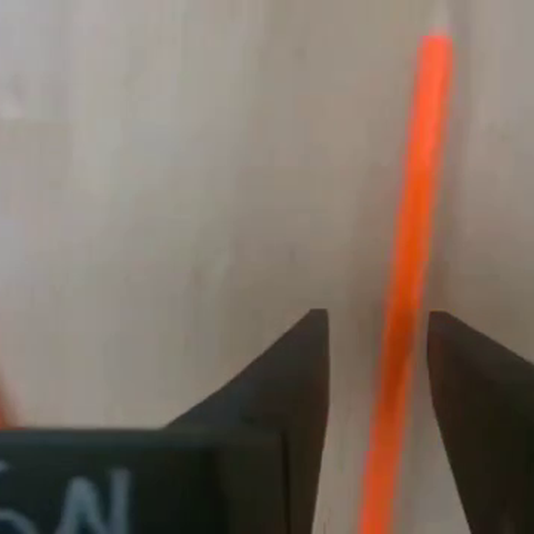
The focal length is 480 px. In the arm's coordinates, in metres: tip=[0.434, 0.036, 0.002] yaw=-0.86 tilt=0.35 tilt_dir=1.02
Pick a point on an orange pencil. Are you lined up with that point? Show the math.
Orange pencil: at (411, 252)
Where the gripper would land: (380, 337)
Gap right in the picture ≈ 0.008 m
Gap up in the picture ≈ 0.021 m
Picture right, in the arm's axes = (cos(yaw), sin(yaw)) = (cos(-0.86), sin(-0.86)) = (0.652, -0.758)
Picture up, in the arm's axes = (-sin(yaw), cos(yaw)) = (0.758, 0.652)
Move = gap right × picture right + gap up × picture up = 0.008 × (0.652, -0.758) + 0.021 × (0.758, 0.652) = (0.021, 0.008) m
Target = tip + move = (0.434, 0.036) + (0.021, 0.008) = (0.455, 0.044) m
Length of the move = √(0.021² + 0.008²) = 0.022 m
Lined up (within 0.02 m)? 0.022 ≥ 0.02, so no
